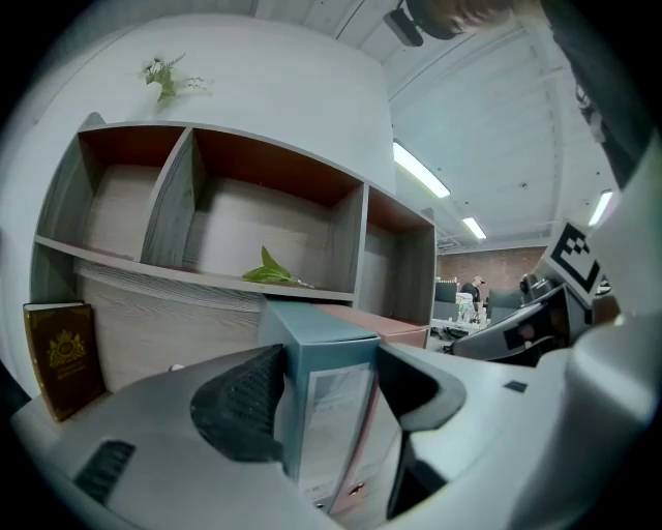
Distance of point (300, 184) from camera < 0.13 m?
no
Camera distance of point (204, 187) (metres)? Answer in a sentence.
I'd say 0.253 m.
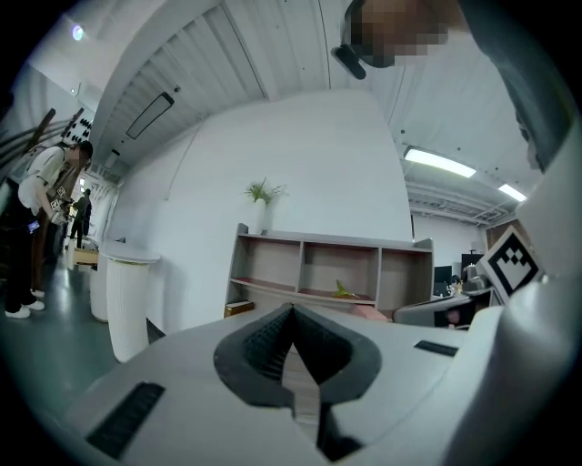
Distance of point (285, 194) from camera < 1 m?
yes
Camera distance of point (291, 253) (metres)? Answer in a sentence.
I'd say 0.684 m.
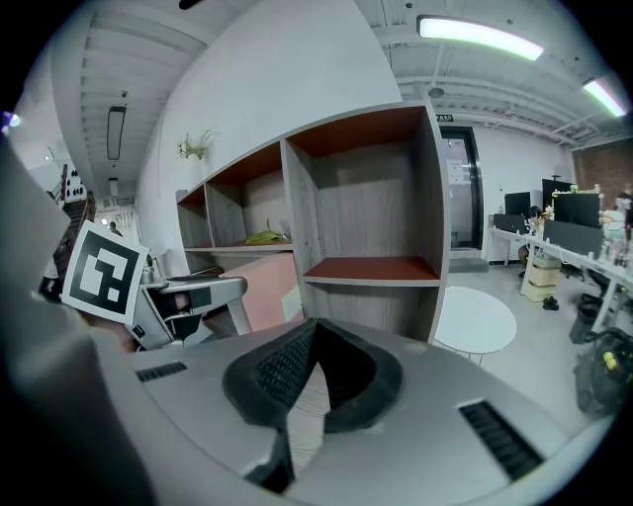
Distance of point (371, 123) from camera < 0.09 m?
no
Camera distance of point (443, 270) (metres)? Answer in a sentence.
I'd say 0.186 m.
